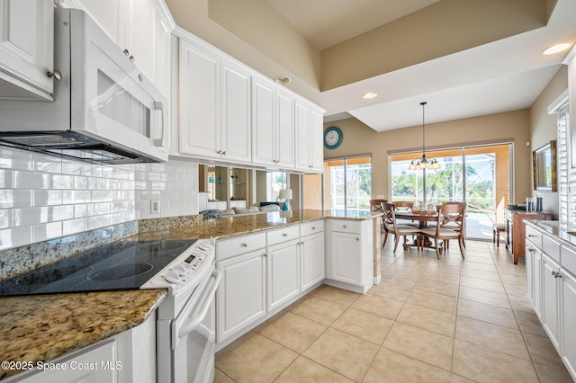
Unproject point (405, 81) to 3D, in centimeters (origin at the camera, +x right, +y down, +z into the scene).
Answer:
(125, -117, 247)

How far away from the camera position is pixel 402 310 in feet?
7.22

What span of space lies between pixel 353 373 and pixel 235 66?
256 cm

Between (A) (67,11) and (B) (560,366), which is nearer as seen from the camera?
(A) (67,11)

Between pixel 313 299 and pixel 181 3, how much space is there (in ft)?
8.91

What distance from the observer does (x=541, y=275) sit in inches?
66.7

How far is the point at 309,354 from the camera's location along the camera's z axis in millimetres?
1626

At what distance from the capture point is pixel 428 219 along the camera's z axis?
3986mm

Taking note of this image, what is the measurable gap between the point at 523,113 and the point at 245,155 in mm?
5696

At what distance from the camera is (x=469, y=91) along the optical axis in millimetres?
3746

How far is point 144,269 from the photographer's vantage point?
0.99 metres

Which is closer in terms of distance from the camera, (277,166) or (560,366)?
(560,366)

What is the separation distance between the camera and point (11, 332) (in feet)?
1.80

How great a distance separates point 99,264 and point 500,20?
3.09 metres

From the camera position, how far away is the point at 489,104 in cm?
437

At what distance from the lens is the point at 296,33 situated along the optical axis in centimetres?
242

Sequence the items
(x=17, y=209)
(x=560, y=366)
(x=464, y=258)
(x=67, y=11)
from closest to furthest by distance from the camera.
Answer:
(x=67, y=11) → (x=17, y=209) → (x=560, y=366) → (x=464, y=258)

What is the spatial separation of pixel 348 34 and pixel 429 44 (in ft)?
2.69

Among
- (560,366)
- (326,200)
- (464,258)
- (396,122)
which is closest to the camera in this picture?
(560,366)

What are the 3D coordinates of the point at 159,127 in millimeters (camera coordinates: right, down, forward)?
(-704, -353, 1279)

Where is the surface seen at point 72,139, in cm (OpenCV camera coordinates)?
(-81, -20, 88)

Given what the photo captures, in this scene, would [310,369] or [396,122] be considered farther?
[396,122]

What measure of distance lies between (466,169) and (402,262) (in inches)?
128
